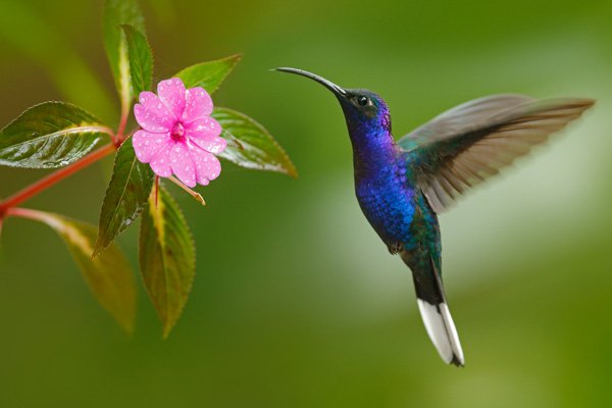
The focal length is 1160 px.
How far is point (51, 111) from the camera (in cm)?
41.0
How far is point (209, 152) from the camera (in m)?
0.365
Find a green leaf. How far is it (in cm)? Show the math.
Position in the image: (166, 258)
Edges: (161, 189), (167, 335)
Apparent span = sqrt((167 - 161)**2 + (335 - 189)**2) = 146 px
True span ~ 5.7 cm
Depth = focal length * true span / apparent span = 1160 * 5.7 / 146 = 45.3 cm
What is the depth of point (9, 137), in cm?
38.8
